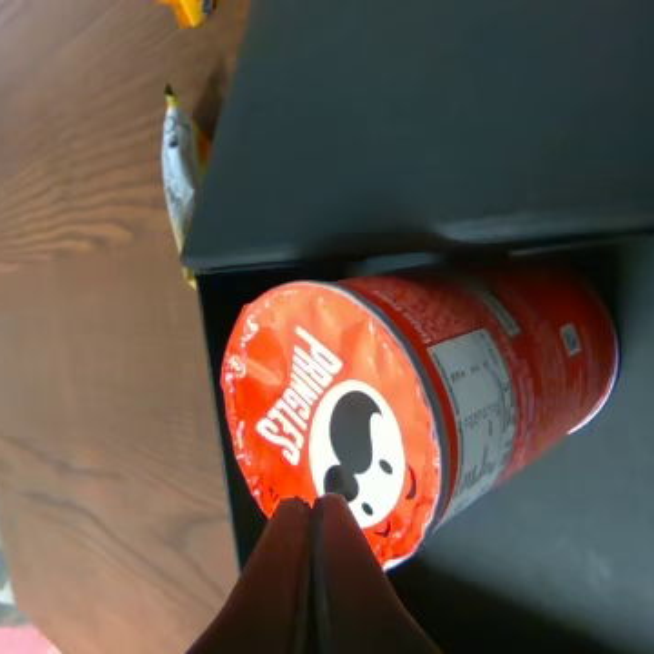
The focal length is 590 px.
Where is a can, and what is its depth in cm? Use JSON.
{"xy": [407, 380], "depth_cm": 12.1}
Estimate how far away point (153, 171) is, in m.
0.359
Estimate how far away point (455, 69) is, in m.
0.136
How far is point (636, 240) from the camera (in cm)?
17.4
